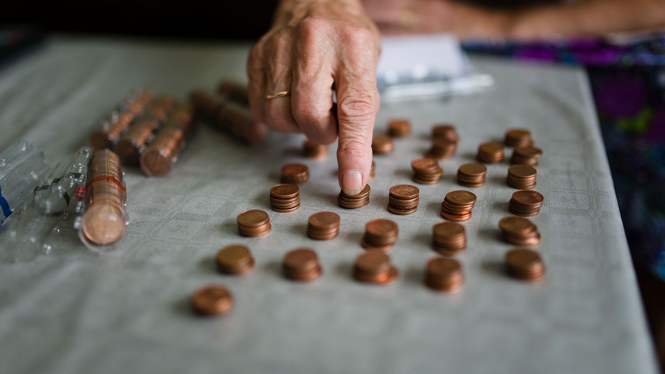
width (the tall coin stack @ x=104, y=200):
2.2 centimetres
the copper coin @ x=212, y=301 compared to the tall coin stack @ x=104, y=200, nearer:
the copper coin
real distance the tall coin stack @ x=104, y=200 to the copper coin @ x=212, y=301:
9.7 centimetres
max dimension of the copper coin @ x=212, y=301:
2.0 centimetres
